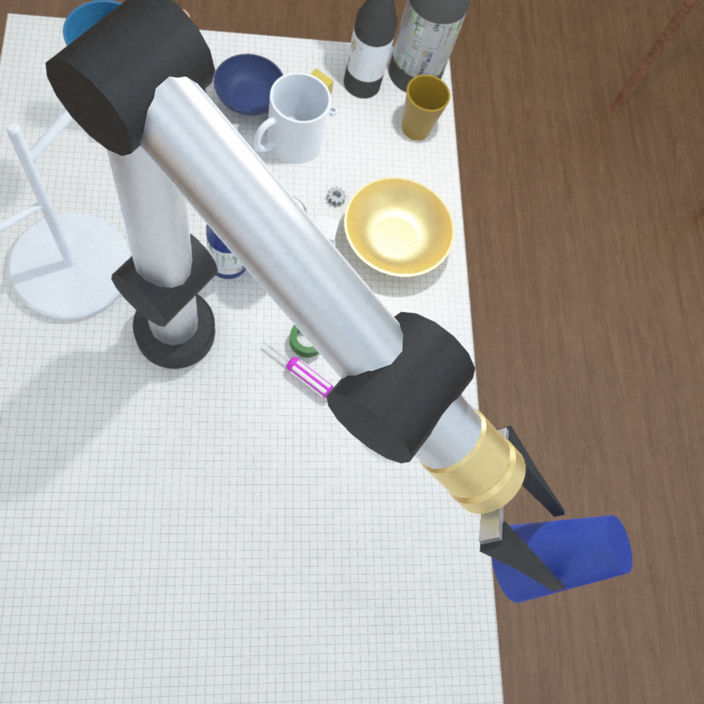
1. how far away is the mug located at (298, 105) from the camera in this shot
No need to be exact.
~1170 mm.
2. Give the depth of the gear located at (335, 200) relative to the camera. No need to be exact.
~1143 mm.
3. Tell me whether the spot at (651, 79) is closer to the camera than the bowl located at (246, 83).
No.
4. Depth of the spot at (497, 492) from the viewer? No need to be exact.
~638 mm.
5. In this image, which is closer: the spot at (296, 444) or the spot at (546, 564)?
The spot at (546, 564).
